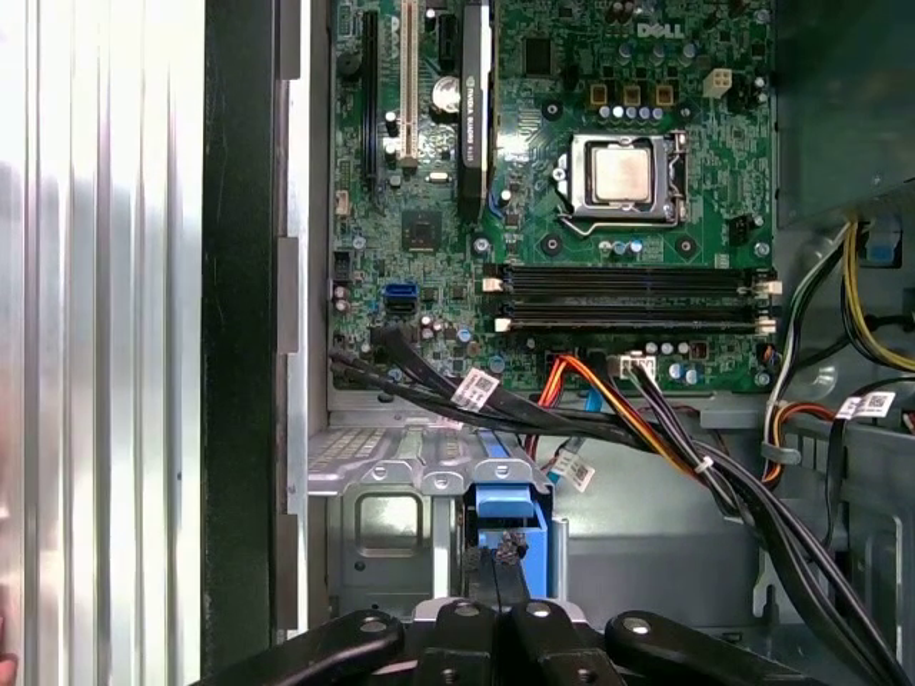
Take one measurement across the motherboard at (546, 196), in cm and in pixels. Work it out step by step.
True span ≈ 24.5 cm
Edges: (333, 196), (772, 196)
Apparent span = 772 − 333 = 439 px
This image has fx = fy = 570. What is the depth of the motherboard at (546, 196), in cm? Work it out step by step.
Depth = focal length × true span / apparent span = 570 × 24.5 / 439 = 31.8 cm
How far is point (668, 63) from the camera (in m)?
0.314
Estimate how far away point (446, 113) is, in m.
0.307
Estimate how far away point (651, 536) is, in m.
0.330
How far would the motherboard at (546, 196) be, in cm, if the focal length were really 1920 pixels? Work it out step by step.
Depth = focal length × true span / apparent span = 1920 × 24.5 / 439 = 107.2 cm
